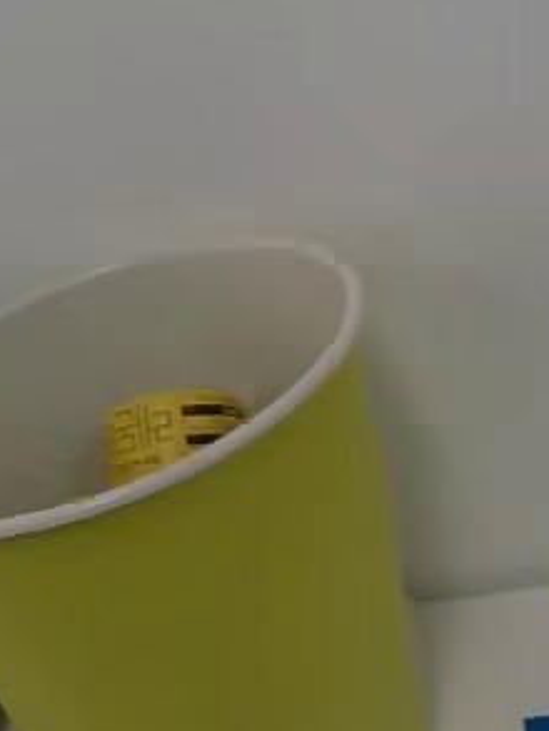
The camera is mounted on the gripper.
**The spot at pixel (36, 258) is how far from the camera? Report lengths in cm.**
Approximately 47.9 cm

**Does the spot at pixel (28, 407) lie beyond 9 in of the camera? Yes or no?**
Yes

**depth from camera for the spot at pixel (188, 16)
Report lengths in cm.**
Approximately 41.8 cm

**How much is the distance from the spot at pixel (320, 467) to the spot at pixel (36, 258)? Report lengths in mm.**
Approximately 211 mm

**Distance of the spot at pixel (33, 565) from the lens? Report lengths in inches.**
Approximately 11.6 in

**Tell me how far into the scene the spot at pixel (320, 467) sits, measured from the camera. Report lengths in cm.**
Approximately 34.2 cm

